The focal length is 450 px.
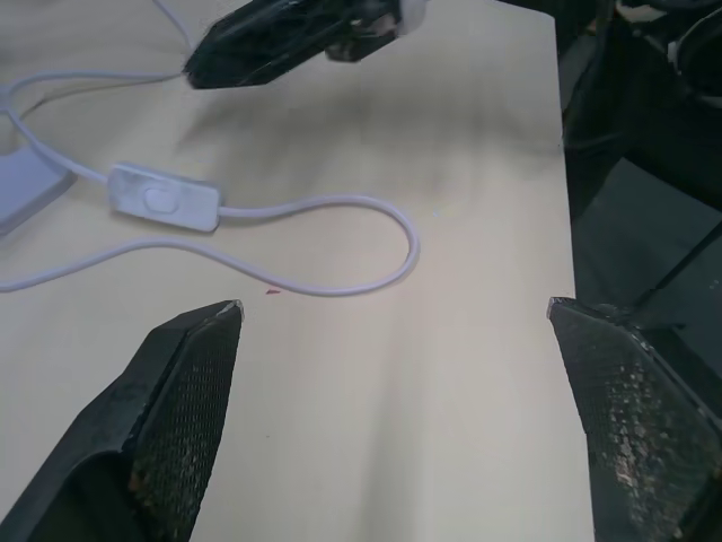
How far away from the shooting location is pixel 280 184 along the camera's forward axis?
27.3cm

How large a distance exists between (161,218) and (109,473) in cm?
20.6

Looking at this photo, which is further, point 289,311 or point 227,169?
point 227,169

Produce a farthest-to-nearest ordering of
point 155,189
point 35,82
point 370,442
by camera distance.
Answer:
point 35,82
point 155,189
point 370,442

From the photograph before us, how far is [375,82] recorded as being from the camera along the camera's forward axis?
14.27 inches

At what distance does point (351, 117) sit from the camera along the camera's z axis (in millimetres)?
327

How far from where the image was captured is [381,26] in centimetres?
20.5

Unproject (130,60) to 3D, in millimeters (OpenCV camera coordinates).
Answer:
(-173, -160, 330)

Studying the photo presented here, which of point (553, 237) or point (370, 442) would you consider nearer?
point (370, 442)

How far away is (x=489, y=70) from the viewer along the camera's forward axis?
40.3 cm

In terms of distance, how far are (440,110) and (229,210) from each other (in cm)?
20.0

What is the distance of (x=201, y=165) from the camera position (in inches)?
10.72

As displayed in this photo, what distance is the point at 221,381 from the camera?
88 millimetres

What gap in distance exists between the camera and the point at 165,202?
0.236 metres

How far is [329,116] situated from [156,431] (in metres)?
0.296

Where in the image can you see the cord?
(413,243)

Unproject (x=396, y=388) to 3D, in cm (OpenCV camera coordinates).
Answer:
(1.6, 5.3, 20.4)

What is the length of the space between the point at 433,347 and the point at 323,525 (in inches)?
3.73
